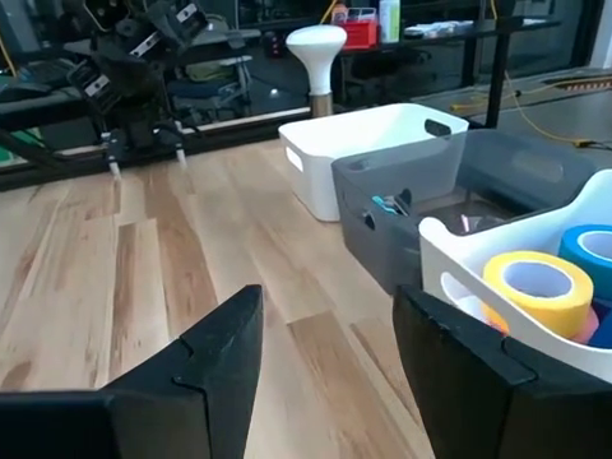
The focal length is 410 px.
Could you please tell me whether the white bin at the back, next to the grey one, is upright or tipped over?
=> The white bin at the back is upright.
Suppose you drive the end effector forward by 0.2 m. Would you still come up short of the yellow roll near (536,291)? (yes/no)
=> No
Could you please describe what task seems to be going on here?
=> The robot seems to be getting ready to pick up or sort items using the bins on the table, though it isn't holding anything yet.
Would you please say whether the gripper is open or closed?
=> The gripper is open, with a gap between its two fingers.
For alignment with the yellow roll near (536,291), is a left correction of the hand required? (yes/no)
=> No
